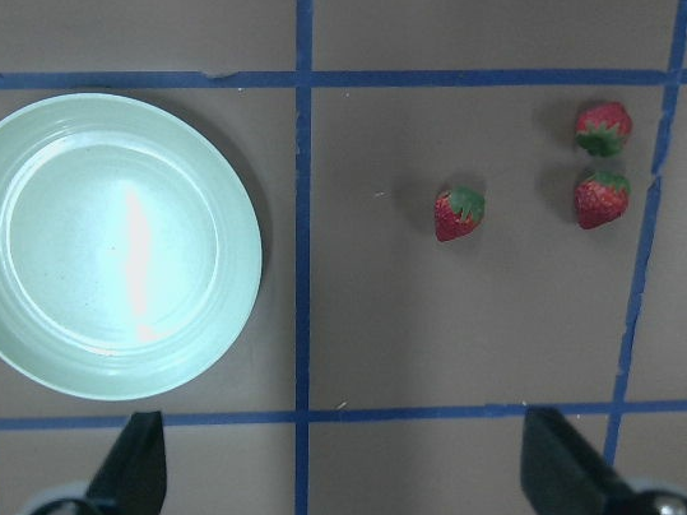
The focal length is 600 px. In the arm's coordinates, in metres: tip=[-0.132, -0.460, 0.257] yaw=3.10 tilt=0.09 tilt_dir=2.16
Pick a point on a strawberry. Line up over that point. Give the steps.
Strawberry: pixel (460, 205)
Going straight down, the gripper lands at: (305, 235)
Error right in the image ≈ 0.097 m
Error up in the image ≈ 0.022 m
Image right, in the arm's axes = (cos(yaw), sin(yaw)) = (cos(3.10), sin(3.10)) = (-0.999, 0.042)
Image up, in the arm's axes = (-sin(yaw), cos(yaw)) = (-0.042, -0.999)
Move = error right × image right + error up × image up = 0.097 × (-0.999, 0.042) + 0.022 × (-0.042, -0.999) = (-0.098, -0.018) m
Target = tip + move = (-0.132, -0.460) + (-0.098, -0.018) = (-0.230, -0.478) m
Distance to move = √((-0.098)² + (-0.018)²) = 0.100 m
Already lined up (within 0.02 m)? 0.100 ≥ 0.02, so no
